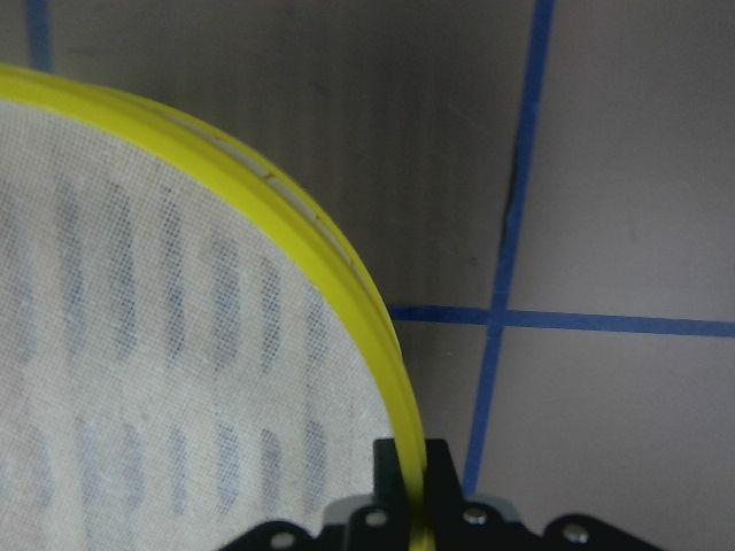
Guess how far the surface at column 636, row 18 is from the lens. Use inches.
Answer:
Its depth is about 10 inches.
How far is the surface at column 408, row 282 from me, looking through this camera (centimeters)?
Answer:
It's roughly 29 centimeters from the lens.
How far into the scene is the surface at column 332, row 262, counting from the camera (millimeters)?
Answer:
It's roughly 122 millimeters from the lens.
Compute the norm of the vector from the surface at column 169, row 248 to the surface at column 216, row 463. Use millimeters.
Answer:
Around 69 millimeters.
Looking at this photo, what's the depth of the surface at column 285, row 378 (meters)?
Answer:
0.16 meters.
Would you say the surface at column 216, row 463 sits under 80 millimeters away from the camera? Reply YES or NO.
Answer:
NO
